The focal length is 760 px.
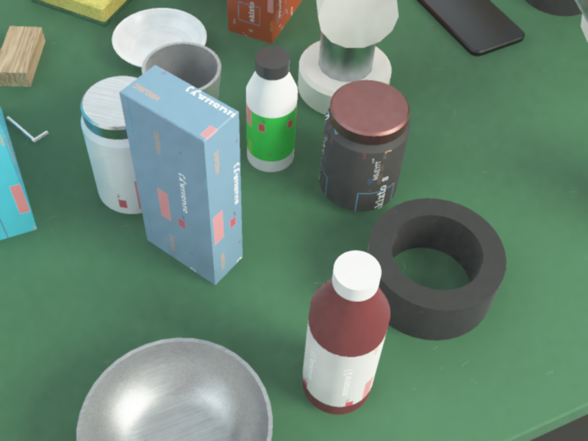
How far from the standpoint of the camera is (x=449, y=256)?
0.685m

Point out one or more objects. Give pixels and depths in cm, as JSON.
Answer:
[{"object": "bowl", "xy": [155, 32], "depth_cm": 85.2}, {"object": "bottle", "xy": [271, 111], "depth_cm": 67.4}, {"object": "jar", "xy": [364, 145], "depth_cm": 64.2}, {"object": "hex key", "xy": [26, 132], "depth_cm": 75.3}]

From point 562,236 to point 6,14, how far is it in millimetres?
649

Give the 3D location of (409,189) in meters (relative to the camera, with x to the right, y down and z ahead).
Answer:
(0.111, -0.030, 0.732)

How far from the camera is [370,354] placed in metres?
0.520

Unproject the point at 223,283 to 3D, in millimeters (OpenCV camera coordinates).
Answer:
(-61, 54, 658)

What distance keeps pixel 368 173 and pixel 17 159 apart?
341mm

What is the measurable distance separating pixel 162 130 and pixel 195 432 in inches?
8.90

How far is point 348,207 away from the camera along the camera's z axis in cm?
70.3

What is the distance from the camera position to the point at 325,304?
1.637 feet

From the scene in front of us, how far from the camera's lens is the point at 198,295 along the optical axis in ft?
2.131

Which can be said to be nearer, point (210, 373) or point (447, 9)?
point (210, 373)

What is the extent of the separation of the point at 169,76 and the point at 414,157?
296mm

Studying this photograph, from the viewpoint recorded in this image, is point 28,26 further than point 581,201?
Yes

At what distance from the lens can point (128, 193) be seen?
670 millimetres

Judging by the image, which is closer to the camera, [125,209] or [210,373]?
[210,373]

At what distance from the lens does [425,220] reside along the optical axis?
0.657 meters

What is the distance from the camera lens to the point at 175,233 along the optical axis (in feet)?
2.090
